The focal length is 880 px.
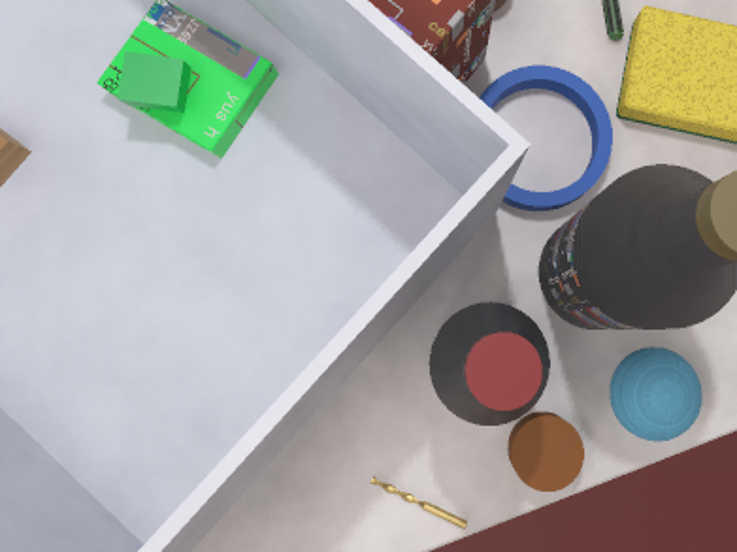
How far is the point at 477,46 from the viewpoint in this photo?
1.749 feet

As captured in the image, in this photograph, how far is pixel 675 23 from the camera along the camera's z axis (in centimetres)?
55.0

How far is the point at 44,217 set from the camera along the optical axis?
0.60m

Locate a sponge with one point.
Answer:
(709, 80)

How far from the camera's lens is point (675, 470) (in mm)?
1308

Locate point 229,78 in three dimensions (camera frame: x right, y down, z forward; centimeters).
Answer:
(-8.7, -12.6, 57.2)

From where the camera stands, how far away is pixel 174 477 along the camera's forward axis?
58.6 cm

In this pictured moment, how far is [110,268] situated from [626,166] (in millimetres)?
342

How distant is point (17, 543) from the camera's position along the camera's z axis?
18.99 inches

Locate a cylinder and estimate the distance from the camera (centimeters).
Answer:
(545,451), 54.3 centimeters

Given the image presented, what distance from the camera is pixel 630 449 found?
22.35 inches

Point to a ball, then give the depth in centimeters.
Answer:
(655, 394), 51.4 centimeters

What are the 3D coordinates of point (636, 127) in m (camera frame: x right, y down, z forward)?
(0.183, -0.101, 0.580)

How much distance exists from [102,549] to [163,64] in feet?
0.91

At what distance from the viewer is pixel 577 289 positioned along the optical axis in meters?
0.44
